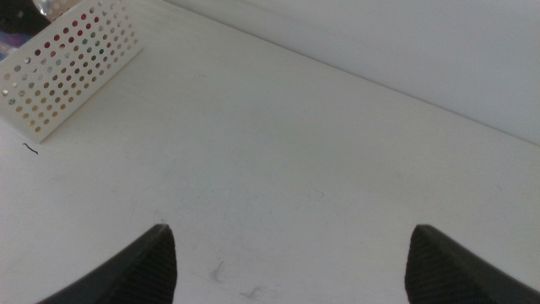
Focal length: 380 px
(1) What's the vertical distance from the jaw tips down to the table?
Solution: 13.9 inches
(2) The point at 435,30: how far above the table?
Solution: 5.1 inches
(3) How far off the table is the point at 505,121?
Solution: 0.9 inches
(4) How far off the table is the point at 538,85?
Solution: 4.1 inches
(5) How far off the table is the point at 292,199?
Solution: 0.0 inches
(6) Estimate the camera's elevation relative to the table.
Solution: 18.5 inches
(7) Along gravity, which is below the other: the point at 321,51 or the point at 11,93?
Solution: The point at 321,51
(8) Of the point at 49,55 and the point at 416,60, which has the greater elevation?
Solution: The point at 49,55
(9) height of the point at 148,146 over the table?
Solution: 0.0 inches
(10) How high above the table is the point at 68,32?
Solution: 4.9 inches
